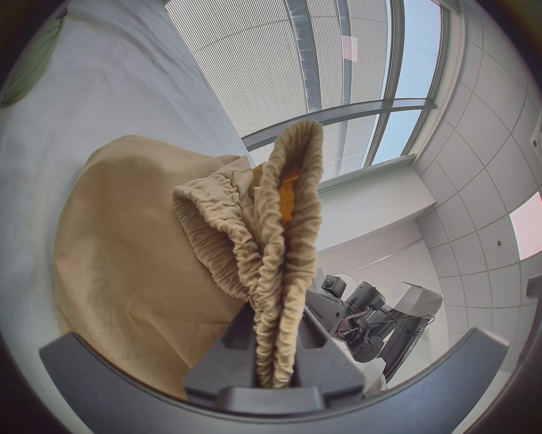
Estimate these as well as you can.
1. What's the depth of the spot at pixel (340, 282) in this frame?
Roughly 22.5 cm
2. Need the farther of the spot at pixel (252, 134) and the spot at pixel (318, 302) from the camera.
The spot at pixel (252, 134)
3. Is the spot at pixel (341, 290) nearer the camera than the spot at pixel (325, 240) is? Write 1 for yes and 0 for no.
1
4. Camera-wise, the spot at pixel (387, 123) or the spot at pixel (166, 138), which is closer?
The spot at pixel (166, 138)
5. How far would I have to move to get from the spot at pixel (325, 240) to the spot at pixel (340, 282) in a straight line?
Roughly 176.6 cm
